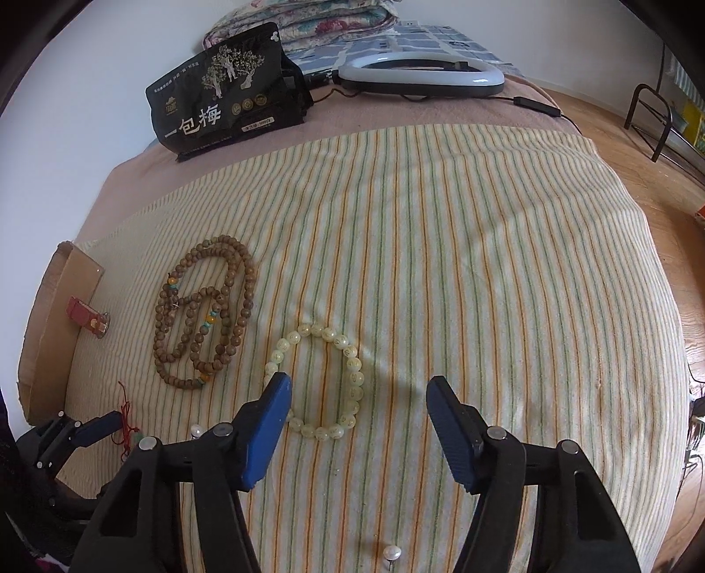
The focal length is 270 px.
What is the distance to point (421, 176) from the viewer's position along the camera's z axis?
18.5 cm

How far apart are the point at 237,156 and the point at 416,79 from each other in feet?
0.77

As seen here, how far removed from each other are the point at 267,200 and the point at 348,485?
216 millimetres

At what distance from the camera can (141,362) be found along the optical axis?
172mm

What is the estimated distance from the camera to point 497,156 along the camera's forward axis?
18.1 cm

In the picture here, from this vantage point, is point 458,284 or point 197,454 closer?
point 197,454

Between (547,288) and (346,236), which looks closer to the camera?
(547,288)

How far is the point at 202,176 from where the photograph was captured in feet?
0.90

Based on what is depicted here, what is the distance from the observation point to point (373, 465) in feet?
0.39

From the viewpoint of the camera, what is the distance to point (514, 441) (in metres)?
0.06

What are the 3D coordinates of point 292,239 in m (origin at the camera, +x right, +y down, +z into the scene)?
(-0.044, -0.047, 0.183)

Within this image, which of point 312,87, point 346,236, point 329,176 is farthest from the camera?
point 312,87

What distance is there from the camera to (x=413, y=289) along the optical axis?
0.495 feet

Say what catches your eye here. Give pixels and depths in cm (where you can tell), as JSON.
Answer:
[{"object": "striped bedspread", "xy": [441, 229], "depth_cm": 16.3}, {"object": "pale cream bead bracelet", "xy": [324, 384]}]

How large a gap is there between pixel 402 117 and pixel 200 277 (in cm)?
25.9

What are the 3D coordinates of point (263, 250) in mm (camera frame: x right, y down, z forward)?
(-67, -41, 187)

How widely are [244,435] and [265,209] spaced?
0.611 feet

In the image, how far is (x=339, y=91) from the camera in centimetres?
30.2
